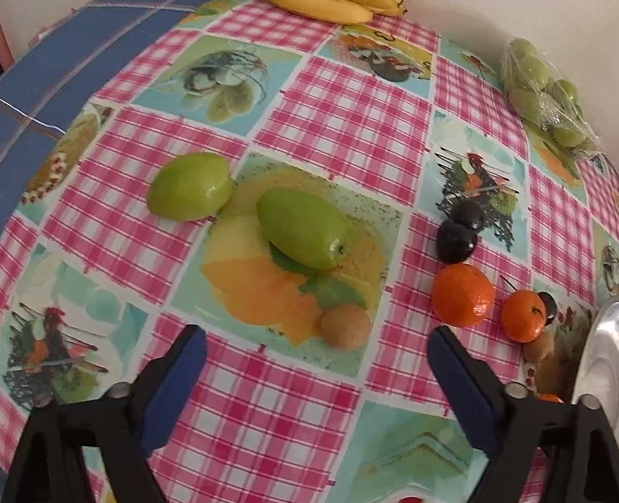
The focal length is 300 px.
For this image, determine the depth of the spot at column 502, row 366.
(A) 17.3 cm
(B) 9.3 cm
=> A
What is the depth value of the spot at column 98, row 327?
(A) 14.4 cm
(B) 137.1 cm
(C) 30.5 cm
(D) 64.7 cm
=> A
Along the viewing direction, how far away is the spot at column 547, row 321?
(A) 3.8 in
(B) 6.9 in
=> B
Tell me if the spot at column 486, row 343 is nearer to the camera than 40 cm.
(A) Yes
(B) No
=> A
